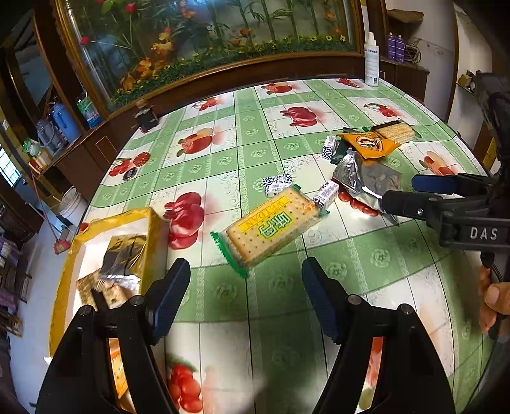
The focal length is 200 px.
Input: Give the position of the yellow cracker pack in the camera frame (x right, y down, z forward), in millimetres.
Output: 25, 13, 185
Input: in camera coordinates (x right, y down, z forward), what is the position of the silver foil packet? use millimetres.
Output: 132, -33, 182
